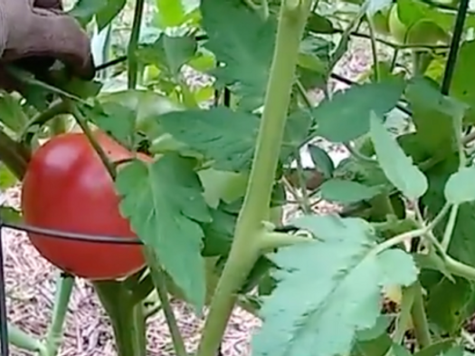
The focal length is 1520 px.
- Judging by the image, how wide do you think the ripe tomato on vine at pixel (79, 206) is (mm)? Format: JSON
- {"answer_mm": 84}
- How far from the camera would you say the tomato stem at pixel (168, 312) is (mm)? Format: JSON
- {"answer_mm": 871}
